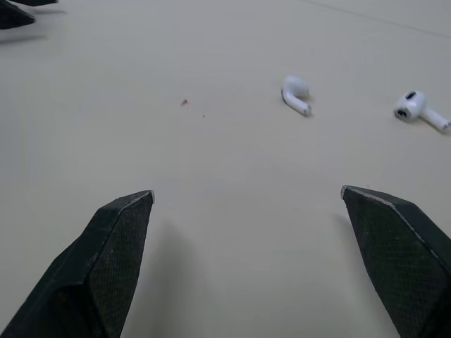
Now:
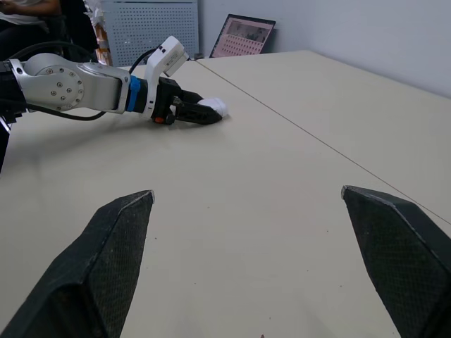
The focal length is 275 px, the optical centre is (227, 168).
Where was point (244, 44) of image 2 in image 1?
out of view
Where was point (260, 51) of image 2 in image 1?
out of view
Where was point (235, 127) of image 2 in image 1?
out of view
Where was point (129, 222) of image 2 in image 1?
on the gripper
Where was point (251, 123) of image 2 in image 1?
out of view
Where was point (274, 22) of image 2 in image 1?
out of view
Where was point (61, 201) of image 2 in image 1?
out of view
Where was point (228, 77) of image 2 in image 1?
out of view
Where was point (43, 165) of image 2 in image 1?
out of view
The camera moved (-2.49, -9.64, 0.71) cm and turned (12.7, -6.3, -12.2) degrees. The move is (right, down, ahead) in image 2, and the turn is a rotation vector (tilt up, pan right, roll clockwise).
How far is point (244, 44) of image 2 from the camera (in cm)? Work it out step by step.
Same point in image 1: out of view, so can't triangulate
Depth ≈ 108.3 cm
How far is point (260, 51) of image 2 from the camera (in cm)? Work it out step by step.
Same point in image 1: out of view, so can't triangulate
Depth ≈ 100.9 cm
